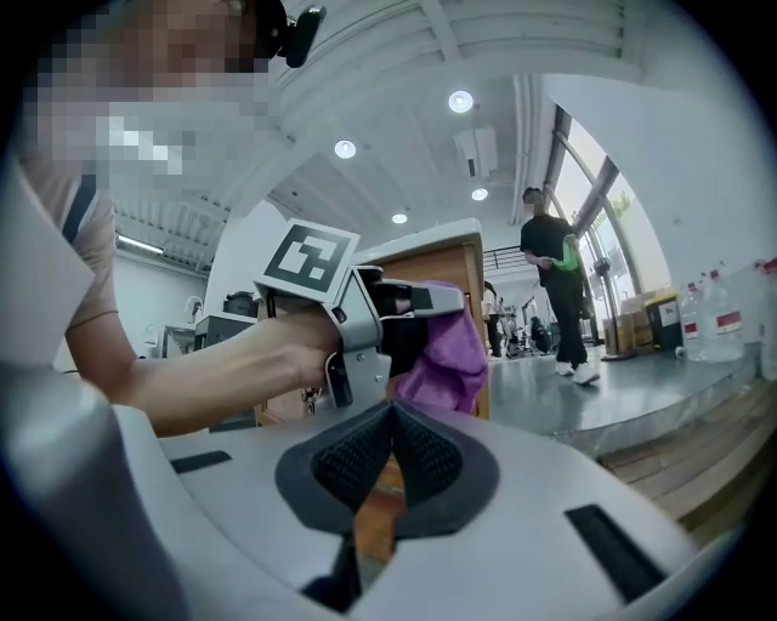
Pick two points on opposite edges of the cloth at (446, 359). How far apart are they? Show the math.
Actual span: about 7.0 cm
Opposite edges: (424, 350), (487, 376)
Apparent span = sqrt((487 - 424)^2 + (376 - 350)^2) = 68 px
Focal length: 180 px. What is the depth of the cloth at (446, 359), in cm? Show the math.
Distance = focal length * actual span / apparent span = 180 * 7.0 / 68 = 18.5 cm
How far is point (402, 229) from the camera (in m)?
7.298
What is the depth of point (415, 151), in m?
4.123
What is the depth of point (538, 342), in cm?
305.6
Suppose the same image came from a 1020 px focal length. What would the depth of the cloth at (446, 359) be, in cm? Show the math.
Distance = focal length * actual span / apparent span = 1020 * 7.0 / 68 = 105.0 cm
